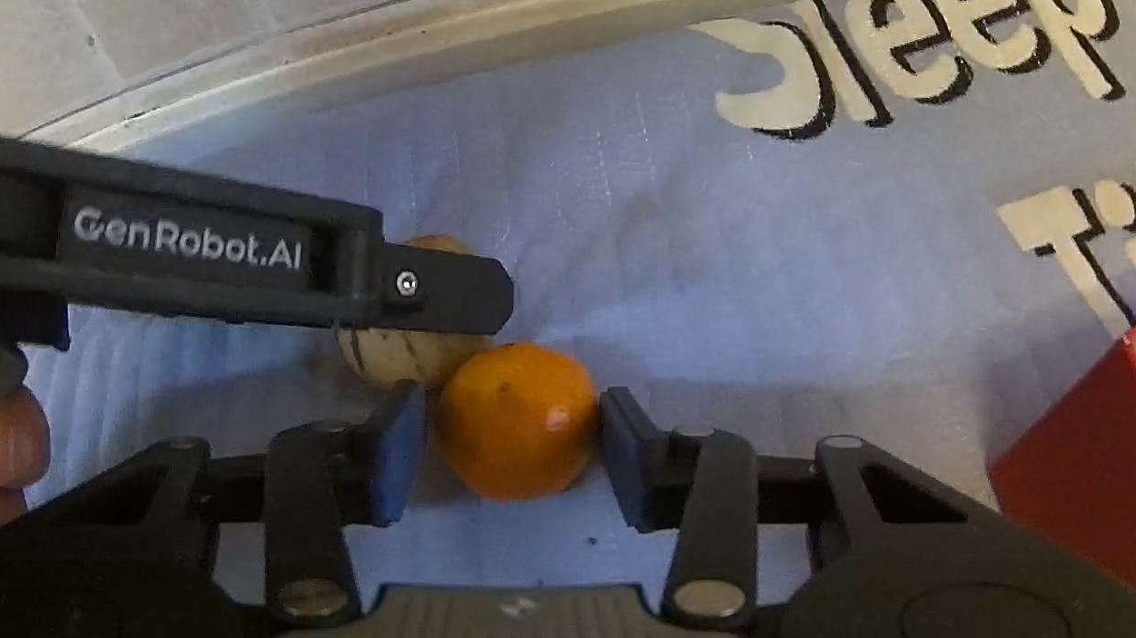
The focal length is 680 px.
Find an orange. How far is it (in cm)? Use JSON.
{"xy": [513, 423], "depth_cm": 15.1}
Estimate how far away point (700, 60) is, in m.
0.230
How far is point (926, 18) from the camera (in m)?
0.208
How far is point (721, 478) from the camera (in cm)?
8.0
